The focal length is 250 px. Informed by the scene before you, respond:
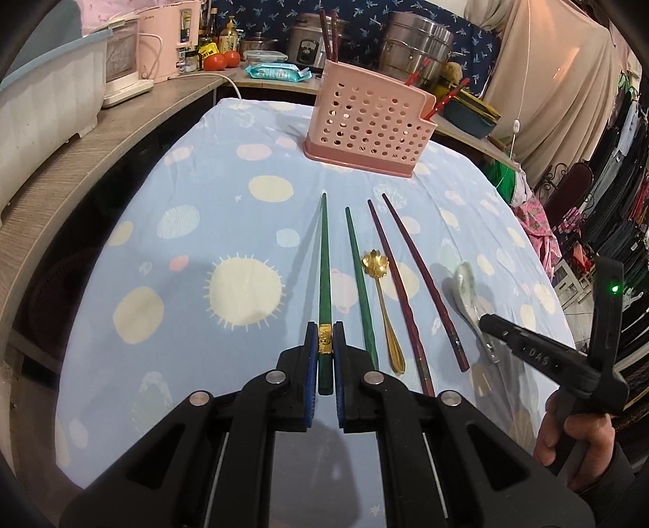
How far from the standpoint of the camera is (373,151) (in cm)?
34.3

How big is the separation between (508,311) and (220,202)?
0.375 metres

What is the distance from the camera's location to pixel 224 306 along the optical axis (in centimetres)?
18.3

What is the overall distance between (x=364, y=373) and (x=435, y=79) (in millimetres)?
1079

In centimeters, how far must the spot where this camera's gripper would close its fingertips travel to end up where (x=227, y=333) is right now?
8.5

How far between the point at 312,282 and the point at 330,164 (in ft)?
0.675

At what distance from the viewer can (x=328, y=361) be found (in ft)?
0.368

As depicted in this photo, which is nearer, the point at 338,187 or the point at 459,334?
the point at 459,334

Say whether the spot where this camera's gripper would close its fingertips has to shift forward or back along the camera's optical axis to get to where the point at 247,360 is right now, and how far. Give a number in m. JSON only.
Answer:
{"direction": "forward", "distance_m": 0.033}

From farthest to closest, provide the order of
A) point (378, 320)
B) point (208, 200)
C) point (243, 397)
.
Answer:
point (208, 200)
point (378, 320)
point (243, 397)

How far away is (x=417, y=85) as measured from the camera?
0.725 m

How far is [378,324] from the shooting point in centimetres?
20.8

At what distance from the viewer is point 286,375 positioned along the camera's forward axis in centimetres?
7.4

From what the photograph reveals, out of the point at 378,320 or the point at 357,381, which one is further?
the point at 378,320

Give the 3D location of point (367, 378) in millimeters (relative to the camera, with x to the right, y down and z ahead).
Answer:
(14, 37, 73)

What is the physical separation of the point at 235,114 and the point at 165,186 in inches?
9.50

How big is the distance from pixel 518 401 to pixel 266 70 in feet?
2.981

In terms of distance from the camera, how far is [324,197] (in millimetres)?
291

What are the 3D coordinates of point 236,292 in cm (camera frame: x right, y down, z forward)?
(-7.2, 2.3, 19.3)

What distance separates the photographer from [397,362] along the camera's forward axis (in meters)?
0.186

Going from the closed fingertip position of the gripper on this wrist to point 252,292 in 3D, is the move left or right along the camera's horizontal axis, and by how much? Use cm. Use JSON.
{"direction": "left", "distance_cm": 5.9}

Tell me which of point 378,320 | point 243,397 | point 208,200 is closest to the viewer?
point 243,397

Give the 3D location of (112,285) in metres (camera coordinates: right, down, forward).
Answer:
(-0.190, 0.020, 0.162)

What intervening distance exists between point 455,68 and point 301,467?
1268mm

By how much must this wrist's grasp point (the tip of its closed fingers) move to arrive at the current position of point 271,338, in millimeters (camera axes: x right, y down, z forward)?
(-40, 21, 48)

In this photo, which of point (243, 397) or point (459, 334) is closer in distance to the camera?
point (243, 397)

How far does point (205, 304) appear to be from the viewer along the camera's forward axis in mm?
180
